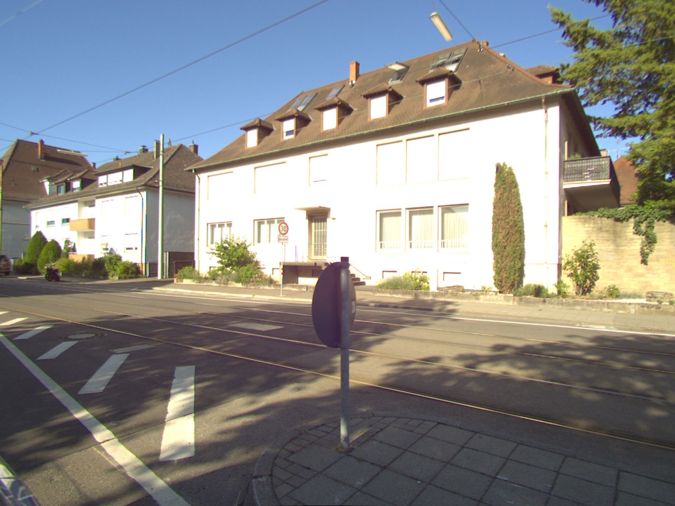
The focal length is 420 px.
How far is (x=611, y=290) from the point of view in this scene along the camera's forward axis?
594 inches

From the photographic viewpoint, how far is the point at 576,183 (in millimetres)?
16497

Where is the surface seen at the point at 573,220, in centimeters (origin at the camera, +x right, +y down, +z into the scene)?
(897, -121, 1633)

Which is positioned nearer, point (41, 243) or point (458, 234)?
point (458, 234)

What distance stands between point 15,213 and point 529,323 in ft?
197

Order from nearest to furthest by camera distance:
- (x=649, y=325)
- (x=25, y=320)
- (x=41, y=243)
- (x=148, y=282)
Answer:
(x=25, y=320)
(x=649, y=325)
(x=148, y=282)
(x=41, y=243)

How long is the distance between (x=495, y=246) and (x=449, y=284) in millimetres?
2852

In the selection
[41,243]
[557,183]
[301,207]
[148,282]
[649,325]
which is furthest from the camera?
[41,243]

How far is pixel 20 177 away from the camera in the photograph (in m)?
53.0

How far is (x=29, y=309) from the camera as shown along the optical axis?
37.5 ft

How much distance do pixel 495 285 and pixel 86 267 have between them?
3320 centimetres

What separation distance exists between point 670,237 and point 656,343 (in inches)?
357

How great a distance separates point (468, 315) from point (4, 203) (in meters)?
58.3

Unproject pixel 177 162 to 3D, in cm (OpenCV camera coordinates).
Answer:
(-1435, -789, 3731)

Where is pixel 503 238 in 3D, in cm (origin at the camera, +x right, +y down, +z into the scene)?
(616, -51, 1582)

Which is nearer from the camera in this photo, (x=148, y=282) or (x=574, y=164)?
(x=574, y=164)

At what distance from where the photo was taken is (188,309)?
11.8 metres

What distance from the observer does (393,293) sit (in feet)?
57.3

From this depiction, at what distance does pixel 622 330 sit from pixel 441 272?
28.9 ft

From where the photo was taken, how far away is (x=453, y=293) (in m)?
16.0

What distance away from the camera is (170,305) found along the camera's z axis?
1283 centimetres

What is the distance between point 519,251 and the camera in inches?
621
